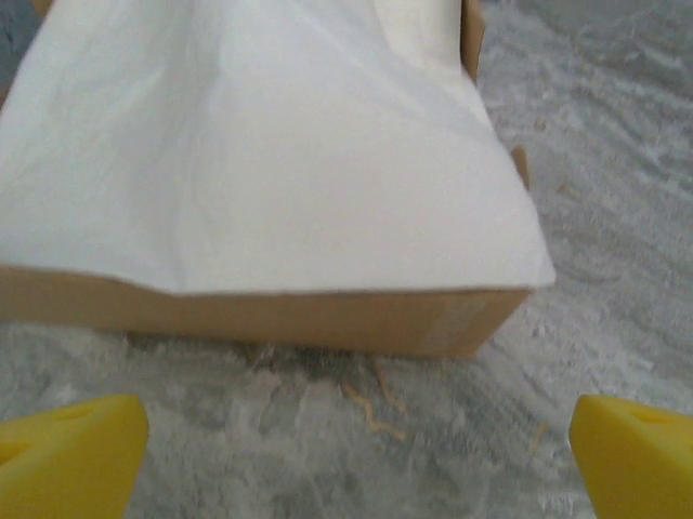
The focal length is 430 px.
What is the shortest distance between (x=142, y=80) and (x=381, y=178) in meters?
0.122

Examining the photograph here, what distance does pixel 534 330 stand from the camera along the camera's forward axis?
0.568 ft

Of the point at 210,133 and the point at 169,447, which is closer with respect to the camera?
the point at 210,133

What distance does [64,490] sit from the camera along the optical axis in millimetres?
69

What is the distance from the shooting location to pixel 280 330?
14.5 centimetres

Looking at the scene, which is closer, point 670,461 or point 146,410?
point 670,461

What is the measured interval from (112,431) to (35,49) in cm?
18.1

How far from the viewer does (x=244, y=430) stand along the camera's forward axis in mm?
147

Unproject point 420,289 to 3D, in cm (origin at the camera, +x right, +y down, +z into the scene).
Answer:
(1.8, 0.8, 11.3)

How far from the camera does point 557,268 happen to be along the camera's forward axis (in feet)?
0.620

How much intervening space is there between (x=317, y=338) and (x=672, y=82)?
0.916 ft

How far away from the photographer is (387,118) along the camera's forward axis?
125 mm

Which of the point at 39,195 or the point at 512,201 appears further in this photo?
the point at 39,195

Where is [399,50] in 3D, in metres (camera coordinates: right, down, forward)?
(0.024, -0.105, 0.211)

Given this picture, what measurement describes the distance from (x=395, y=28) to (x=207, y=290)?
0.564 ft

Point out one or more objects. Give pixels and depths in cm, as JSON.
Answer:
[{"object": "napkin box", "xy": [271, 314], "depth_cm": 13.3}]

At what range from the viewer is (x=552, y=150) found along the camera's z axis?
0.226m

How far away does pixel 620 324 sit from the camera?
177 mm
